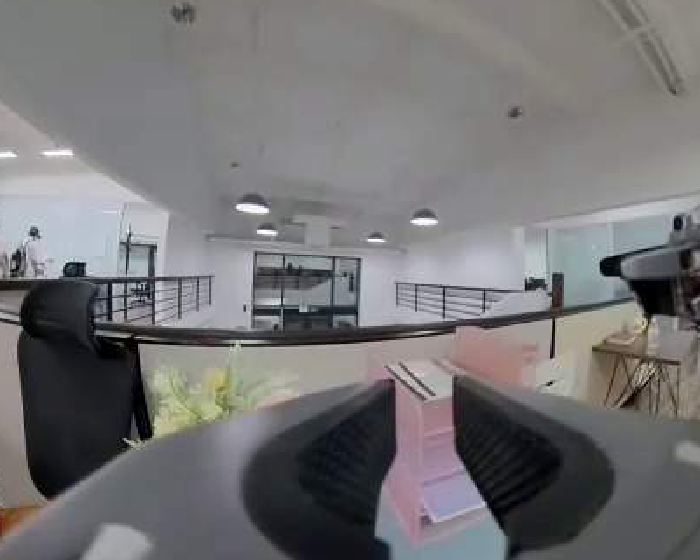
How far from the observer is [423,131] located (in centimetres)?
351.1

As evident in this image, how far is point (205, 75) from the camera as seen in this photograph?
257.2cm

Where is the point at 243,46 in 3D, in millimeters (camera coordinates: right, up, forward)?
(-1297, 2433, 2193)

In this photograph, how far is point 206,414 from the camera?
0.259 meters

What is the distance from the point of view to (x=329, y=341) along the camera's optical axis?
2.918 feet

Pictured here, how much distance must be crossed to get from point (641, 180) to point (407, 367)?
12.366ft

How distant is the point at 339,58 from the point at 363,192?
3.469 m

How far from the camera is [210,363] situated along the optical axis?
2.585ft

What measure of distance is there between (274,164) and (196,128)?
1563mm

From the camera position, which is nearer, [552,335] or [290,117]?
[552,335]

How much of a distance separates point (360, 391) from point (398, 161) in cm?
491.2

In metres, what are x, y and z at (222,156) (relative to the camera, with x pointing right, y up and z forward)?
(-2.384, 2.151, 4.381)

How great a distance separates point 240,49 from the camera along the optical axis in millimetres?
2240

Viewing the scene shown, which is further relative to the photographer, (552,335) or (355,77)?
(355,77)

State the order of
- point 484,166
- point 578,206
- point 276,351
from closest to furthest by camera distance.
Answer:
1. point 276,351
2. point 578,206
3. point 484,166

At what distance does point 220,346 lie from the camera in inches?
31.47

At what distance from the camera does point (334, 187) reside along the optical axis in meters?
5.657

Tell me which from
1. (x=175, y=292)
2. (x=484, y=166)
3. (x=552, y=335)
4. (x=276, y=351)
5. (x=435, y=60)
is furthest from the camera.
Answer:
(x=175, y=292)

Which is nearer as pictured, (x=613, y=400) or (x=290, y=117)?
(x=613, y=400)

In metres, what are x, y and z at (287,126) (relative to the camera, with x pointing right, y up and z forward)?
(-1.040, 2.285, 3.637)

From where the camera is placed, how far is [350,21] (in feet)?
6.161

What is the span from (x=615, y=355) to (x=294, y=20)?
390.8 centimetres

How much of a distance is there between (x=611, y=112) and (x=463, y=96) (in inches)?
86.76
